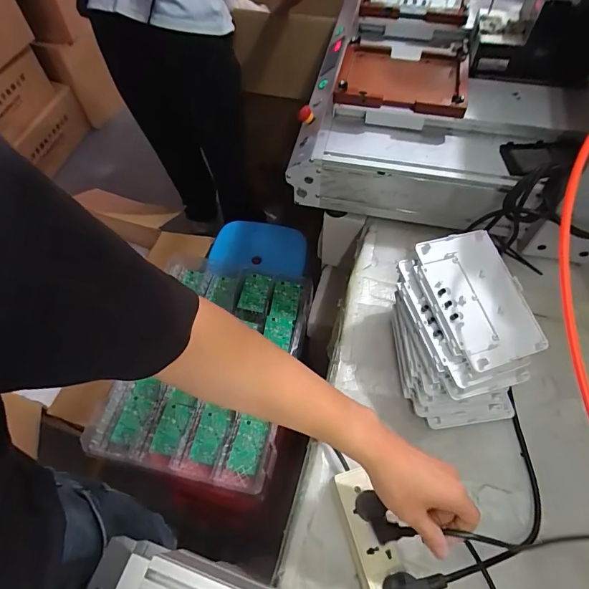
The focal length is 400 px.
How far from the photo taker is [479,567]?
0.476 meters

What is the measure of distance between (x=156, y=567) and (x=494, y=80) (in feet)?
2.856

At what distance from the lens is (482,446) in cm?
56.9

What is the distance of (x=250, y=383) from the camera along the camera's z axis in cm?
36.9

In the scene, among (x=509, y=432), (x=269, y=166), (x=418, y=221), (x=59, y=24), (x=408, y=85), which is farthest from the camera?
(x=59, y=24)

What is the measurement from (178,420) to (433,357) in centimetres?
54.9

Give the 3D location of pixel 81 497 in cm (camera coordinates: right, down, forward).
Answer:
(-25.8, 24.6, 49.0)

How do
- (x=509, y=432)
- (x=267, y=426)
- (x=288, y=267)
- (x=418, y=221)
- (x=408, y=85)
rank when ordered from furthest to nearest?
(x=288, y=267) > (x=267, y=426) > (x=418, y=221) > (x=408, y=85) > (x=509, y=432)

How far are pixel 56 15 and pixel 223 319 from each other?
6.109 ft

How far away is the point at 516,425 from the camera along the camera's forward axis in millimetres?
582

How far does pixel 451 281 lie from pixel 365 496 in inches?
11.77

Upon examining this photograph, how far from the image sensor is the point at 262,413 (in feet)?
1.265

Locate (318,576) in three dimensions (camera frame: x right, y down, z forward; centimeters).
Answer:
(2.9, 34.6, 49.7)

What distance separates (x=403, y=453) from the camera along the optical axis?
0.403 metres

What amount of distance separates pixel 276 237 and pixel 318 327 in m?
0.306

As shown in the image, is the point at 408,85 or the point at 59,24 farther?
the point at 59,24

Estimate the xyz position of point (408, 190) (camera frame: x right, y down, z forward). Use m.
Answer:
(0.193, -0.176, 0.687)

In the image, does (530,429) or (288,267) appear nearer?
(530,429)

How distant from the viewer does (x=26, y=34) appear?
1.439 meters

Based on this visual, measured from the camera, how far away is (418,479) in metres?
0.393

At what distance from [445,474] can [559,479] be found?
28.7cm

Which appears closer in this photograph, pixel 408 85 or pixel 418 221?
pixel 408 85

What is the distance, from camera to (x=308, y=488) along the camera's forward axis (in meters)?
0.554
